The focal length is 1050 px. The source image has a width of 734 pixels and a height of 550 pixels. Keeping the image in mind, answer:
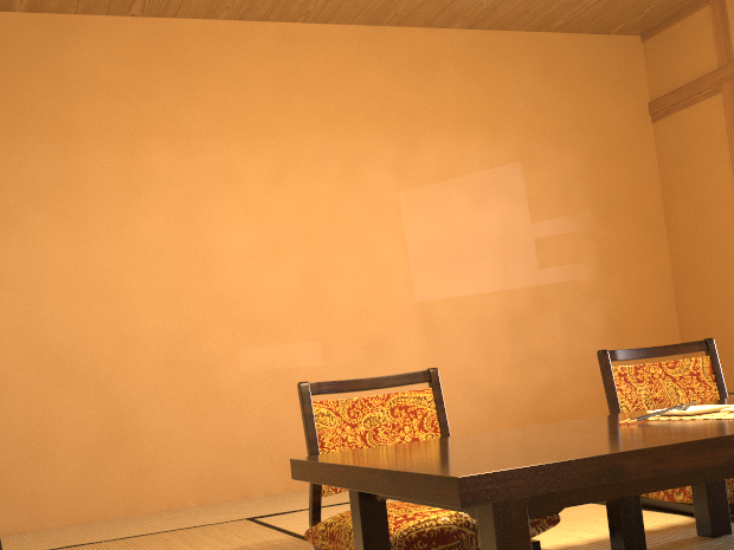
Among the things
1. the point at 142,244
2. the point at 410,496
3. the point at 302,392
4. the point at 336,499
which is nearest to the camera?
the point at 410,496

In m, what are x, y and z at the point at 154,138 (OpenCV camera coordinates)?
(-1.07, -0.69, 5.42)

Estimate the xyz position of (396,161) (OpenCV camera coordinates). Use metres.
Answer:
(0.16, -0.63, 5.86)

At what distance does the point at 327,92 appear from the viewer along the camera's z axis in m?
5.77

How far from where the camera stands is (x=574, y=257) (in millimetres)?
6170

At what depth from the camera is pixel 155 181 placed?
5.40 metres

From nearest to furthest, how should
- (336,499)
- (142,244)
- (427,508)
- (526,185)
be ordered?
(427,508) → (336,499) → (142,244) → (526,185)

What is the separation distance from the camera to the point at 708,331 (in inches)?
240

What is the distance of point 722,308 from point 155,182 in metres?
3.24

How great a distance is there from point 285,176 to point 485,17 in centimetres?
148

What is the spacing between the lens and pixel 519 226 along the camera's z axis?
19.9ft

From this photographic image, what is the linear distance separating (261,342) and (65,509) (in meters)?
1.23

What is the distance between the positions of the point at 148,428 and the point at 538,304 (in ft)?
7.53

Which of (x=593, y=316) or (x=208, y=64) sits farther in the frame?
(x=593, y=316)

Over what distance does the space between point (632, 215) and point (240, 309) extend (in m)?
2.50

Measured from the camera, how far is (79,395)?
5.14 meters

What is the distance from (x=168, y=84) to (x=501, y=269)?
2082 millimetres

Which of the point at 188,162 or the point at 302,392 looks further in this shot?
the point at 188,162

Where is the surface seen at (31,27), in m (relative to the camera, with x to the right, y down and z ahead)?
(-1.64, -1.21, 5.29)

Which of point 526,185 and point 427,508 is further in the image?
point 526,185

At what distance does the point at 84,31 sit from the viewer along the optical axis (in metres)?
5.38

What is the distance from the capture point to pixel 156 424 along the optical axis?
5236 mm

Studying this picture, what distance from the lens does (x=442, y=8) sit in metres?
5.75
